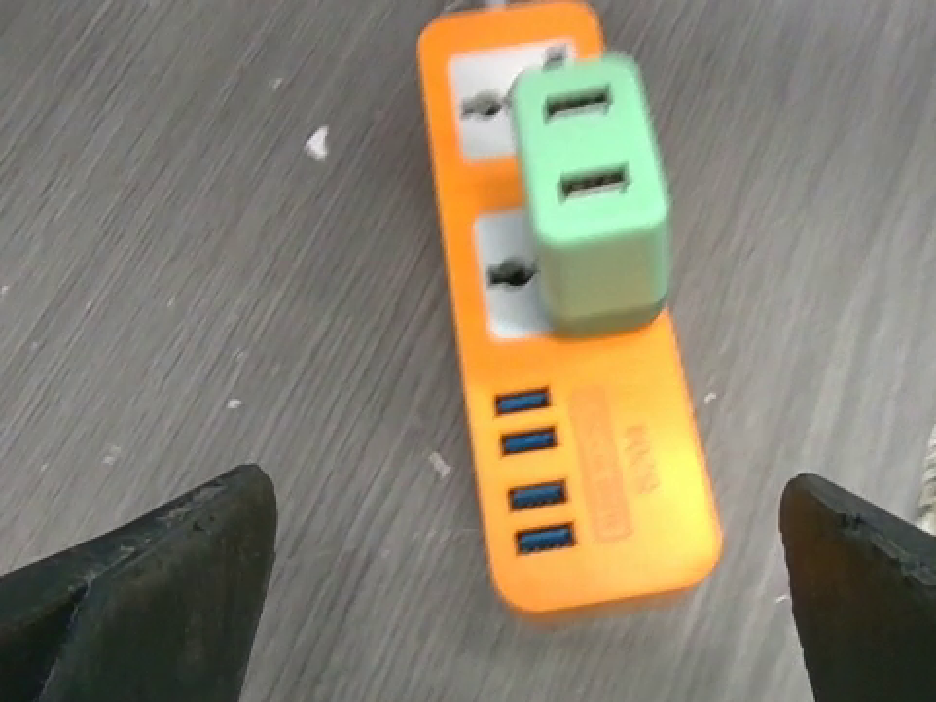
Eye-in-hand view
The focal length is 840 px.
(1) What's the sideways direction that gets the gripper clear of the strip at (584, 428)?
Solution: Left.
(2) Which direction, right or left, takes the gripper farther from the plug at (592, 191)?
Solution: Left.
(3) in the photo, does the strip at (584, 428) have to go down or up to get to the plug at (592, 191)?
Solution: Up.
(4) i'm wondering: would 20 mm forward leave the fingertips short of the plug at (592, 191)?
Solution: Yes.
